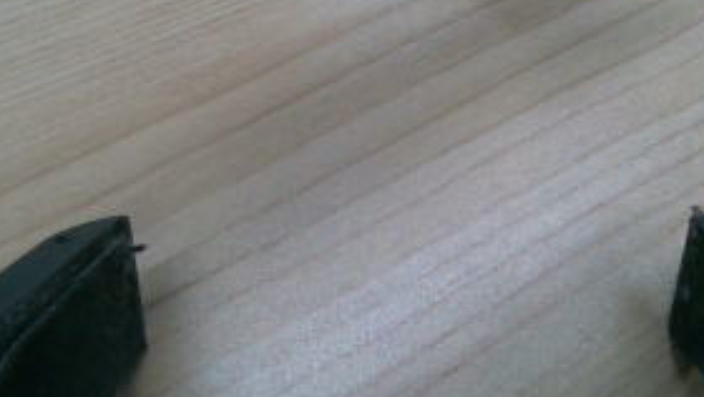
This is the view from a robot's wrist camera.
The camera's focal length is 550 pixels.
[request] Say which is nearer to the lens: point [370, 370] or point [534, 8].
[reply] point [370, 370]
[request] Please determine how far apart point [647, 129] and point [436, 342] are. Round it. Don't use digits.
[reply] six centimetres
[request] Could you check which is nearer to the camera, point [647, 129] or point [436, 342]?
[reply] point [436, 342]
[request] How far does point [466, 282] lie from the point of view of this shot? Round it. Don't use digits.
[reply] ten centimetres
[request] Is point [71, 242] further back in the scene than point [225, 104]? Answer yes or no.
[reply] no
